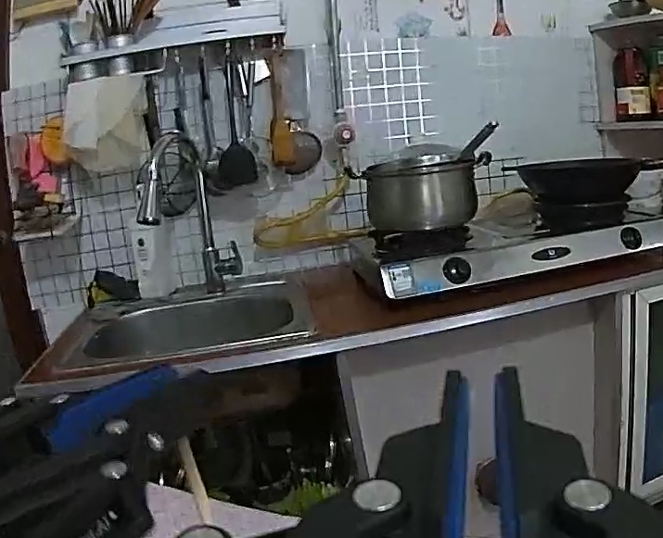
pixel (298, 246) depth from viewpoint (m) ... 1.54
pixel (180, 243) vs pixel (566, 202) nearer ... pixel (566, 202)
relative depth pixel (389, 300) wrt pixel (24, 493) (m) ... 1.05
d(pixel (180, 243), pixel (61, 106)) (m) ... 0.51
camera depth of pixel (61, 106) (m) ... 1.40
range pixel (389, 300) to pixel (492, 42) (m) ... 0.89
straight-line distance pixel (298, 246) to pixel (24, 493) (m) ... 1.42
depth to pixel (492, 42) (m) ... 1.53
